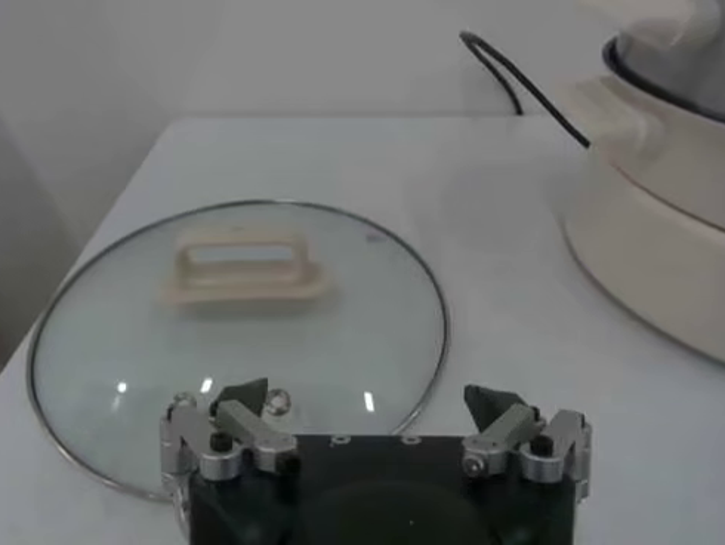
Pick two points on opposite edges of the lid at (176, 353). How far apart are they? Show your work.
Actual size ~ 27.8 cm
Opposite edges: (29, 394), (435, 283)
Size in pixels = sqrt((435 - 29)**2 + (394 - 283)**2) = 421 px
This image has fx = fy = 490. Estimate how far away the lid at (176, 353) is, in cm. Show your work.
Depth = focal length * actual size / size in pixels = 490 * 27.8 / 421 = 32.4 cm
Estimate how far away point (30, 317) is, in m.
0.833
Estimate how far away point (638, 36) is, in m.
0.262
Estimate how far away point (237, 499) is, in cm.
13.4
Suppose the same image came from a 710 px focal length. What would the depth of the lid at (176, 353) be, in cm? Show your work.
Depth = focal length * actual size / size in pixels = 710 * 27.8 / 421 = 46.9 cm
